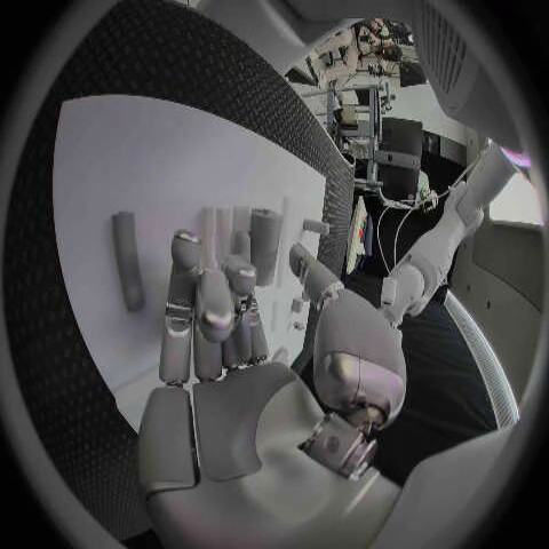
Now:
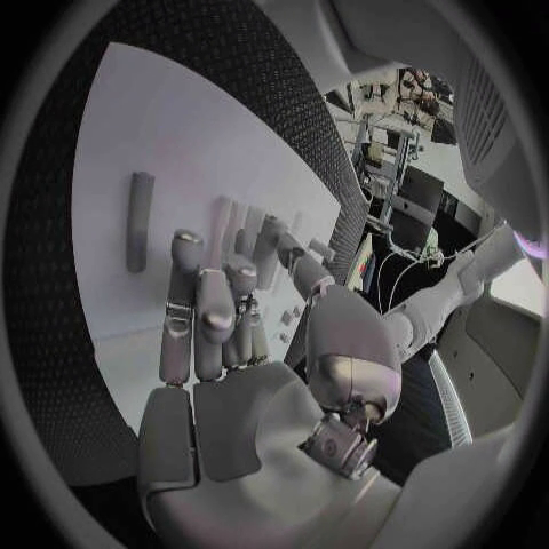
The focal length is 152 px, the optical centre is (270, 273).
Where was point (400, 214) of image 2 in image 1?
[386, 167]
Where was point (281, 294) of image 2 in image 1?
[286, 284]
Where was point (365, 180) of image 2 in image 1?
[344, 145]
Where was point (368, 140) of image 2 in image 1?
[339, 105]
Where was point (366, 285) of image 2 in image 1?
[368, 247]
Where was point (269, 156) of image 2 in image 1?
[243, 152]
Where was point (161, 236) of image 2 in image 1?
[155, 266]
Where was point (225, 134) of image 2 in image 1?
[195, 146]
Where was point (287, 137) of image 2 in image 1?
[257, 127]
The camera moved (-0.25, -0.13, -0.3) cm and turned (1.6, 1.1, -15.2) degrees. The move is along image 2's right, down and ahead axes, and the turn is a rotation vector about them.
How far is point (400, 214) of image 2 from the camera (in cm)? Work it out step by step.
In image 1: (386, 167)
Lens distortion: too large to triangulate
Estimated depth ≈ 88.6 cm
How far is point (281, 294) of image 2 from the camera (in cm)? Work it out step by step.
In image 1: (286, 284)
Lens distortion: small
Without the rotation = (286, 284) rotated by (-1.6, -1.1, 15.2) degrees = (279, 292)
Disparity in x = 279 − 281 = -2 px, too small to triangulate
Estimated depth ≈ 25.2 cm
